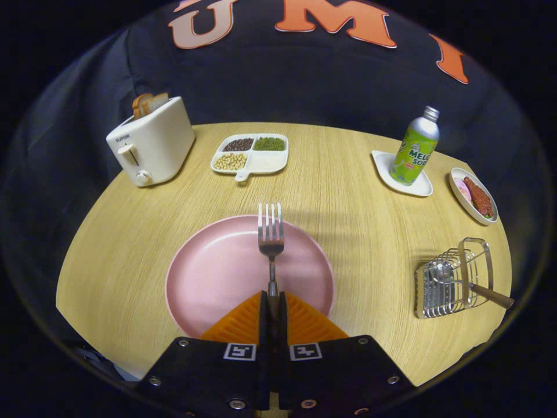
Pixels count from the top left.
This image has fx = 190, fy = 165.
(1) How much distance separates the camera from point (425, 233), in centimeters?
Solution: 25.4 cm
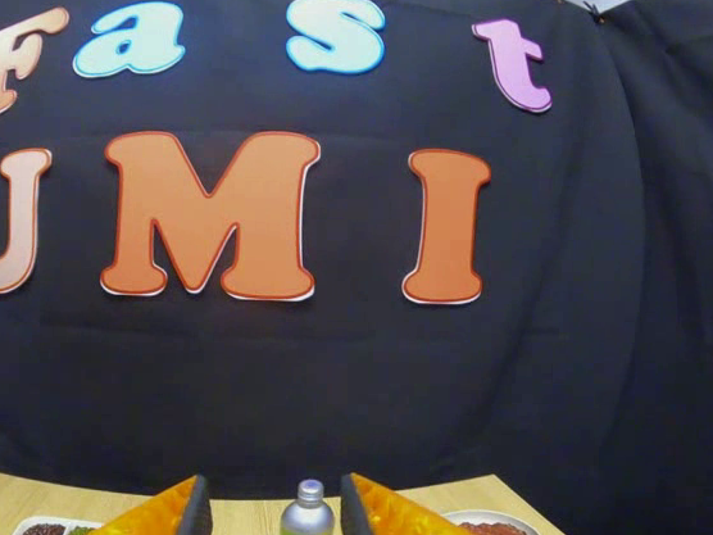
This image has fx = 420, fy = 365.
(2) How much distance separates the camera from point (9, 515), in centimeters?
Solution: 36.2 cm
